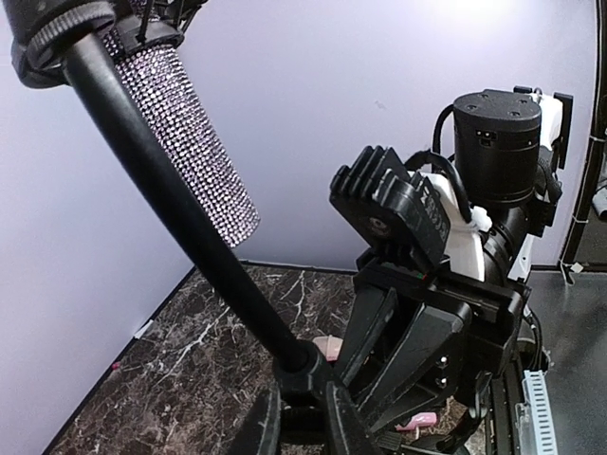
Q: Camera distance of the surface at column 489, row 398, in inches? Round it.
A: 17
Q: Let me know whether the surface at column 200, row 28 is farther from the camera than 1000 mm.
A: no
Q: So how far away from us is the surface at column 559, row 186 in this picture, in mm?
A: 203
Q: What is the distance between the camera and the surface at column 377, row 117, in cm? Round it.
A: 66
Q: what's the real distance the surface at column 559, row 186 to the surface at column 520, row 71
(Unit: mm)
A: 483
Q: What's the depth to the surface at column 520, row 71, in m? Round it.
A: 0.50
